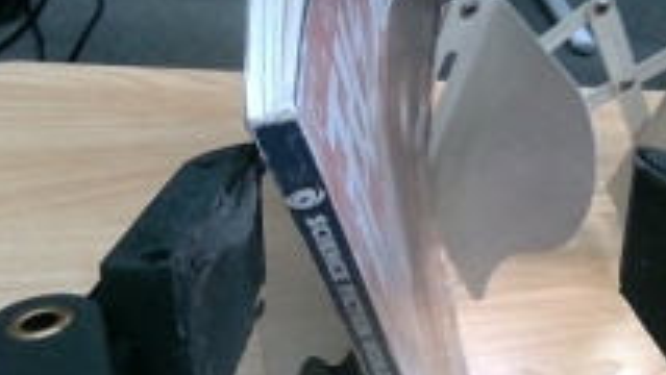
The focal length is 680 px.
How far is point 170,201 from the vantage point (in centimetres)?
8.4

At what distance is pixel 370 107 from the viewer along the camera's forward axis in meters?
0.150

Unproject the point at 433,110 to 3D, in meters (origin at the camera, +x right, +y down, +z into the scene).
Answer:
(0.051, -0.039, 0.338)

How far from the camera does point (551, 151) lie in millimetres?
272

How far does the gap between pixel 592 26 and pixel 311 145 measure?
0.287 m

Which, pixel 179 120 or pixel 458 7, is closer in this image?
pixel 458 7

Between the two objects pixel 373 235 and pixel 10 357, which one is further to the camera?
pixel 373 235

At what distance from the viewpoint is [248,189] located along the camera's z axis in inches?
3.68

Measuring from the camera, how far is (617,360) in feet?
1.185

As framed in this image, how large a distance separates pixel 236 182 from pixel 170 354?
0.025m

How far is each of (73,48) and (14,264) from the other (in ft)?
3.802

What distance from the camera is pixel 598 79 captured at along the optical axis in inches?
65.19

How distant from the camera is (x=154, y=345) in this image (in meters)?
0.073

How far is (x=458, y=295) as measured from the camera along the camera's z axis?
1.220ft

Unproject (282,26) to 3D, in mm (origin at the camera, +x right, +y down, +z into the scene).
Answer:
(-7, -23, 95)

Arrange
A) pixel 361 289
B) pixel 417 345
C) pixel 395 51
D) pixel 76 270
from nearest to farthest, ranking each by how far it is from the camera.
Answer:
pixel 361 289 < pixel 417 345 < pixel 395 51 < pixel 76 270

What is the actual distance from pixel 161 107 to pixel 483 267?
22.3 centimetres
